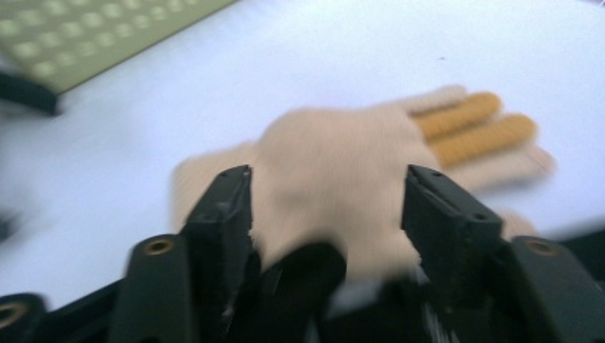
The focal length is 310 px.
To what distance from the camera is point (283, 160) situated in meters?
0.167

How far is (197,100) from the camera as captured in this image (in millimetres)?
219

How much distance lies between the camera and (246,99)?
8.53 inches

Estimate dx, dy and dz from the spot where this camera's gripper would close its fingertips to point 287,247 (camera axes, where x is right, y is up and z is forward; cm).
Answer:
(-1.5, -2.6, 2.0)

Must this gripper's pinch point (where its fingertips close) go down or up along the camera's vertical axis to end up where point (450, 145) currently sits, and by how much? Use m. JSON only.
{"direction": "up", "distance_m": 0.021}

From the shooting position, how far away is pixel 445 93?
0.629 ft

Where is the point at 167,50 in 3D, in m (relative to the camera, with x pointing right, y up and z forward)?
(-0.110, 0.099, 0.254)

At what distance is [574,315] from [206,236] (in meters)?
0.067

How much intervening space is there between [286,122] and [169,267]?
0.128m

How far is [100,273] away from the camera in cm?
15.7

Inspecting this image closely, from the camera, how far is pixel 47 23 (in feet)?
0.665

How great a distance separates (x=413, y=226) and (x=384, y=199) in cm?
5.6

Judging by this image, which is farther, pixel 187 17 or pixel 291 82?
pixel 187 17

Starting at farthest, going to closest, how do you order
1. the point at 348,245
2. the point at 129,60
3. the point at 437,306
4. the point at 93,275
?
the point at 129,60
the point at 93,275
the point at 348,245
the point at 437,306

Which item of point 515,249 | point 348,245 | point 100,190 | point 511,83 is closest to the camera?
point 515,249

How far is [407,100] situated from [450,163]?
47 millimetres

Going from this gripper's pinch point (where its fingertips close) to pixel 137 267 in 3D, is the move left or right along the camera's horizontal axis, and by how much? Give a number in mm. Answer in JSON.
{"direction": "left", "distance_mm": 41}

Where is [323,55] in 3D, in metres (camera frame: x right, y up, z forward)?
(0.016, 0.088, 0.236)

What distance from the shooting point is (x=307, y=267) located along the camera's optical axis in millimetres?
122

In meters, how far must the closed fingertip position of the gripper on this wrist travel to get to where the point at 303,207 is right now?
0.042

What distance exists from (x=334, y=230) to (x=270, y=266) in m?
0.032

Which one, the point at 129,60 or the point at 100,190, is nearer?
the point at 100,190

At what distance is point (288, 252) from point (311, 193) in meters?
0.034

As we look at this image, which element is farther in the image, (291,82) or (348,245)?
(291,82)

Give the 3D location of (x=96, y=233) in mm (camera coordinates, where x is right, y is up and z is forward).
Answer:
(-113, -34, 169)

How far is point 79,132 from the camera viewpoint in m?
0.212

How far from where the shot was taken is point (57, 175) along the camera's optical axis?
7.60 inches
